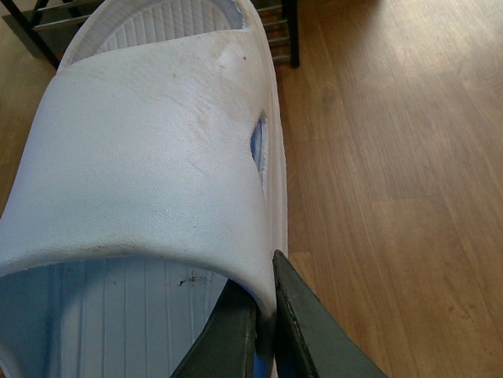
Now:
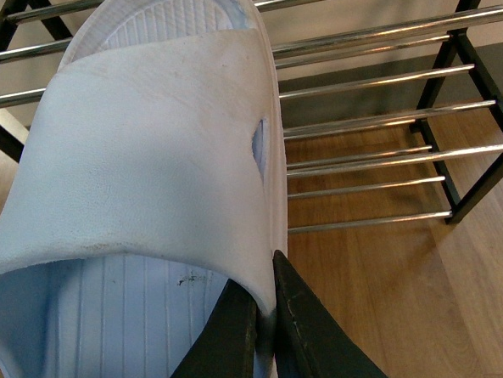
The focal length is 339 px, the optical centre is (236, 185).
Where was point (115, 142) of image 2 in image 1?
moved
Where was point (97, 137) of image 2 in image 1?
moved
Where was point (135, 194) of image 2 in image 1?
moved
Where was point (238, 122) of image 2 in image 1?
moved
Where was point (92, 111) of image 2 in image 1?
moved
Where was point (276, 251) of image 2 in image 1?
on the gripper
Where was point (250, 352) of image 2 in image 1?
on the gripper
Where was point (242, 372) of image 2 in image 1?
on the gripper
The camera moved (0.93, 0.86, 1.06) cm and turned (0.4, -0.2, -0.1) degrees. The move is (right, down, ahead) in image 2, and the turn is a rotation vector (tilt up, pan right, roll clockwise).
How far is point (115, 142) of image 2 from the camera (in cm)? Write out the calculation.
Match in image 1: it moved, so can't triangulate
Depth ≈ 8.3 cm
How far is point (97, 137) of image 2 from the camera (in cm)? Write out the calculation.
Match in image 1: it moved, so can't triangulate
Depth ≈ 8.5 cm
